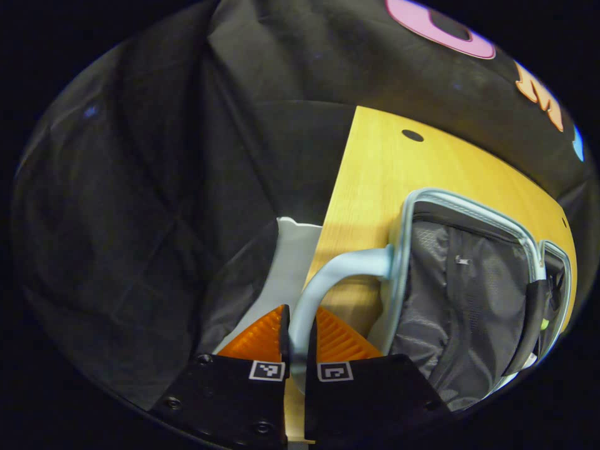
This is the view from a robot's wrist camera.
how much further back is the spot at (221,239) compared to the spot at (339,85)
I'd say 26.4 cm.
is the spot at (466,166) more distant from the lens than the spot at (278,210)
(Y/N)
N
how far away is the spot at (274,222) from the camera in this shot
I'd estimate 89.0 cm.
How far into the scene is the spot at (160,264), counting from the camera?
The camera is 40.6 cm from the spot at (160,264).
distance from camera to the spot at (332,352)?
8.0 cm or so.
